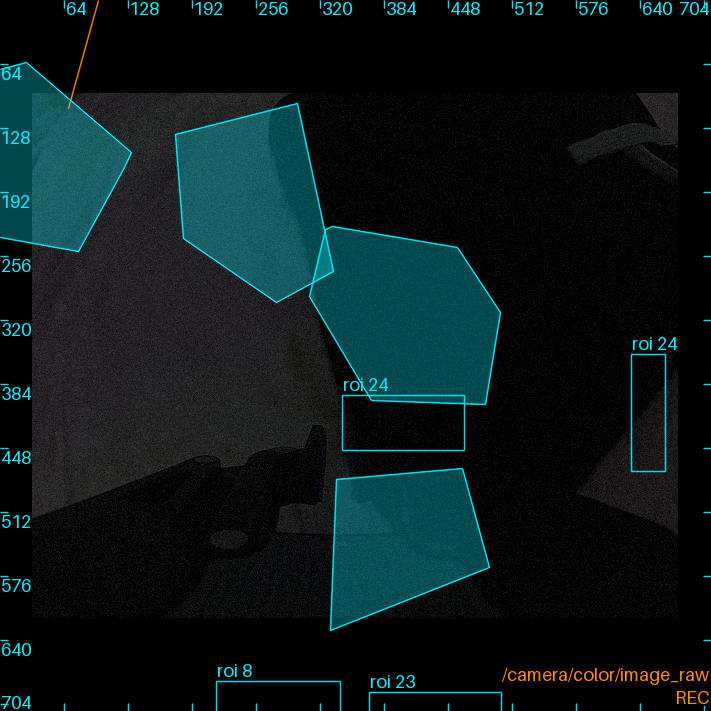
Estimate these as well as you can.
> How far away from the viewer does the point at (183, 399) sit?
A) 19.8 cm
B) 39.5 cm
A) 19.8 cm
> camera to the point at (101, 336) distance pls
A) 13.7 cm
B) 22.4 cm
B) 22.4 cm
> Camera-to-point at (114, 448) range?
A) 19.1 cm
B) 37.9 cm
A) 19.1 cm
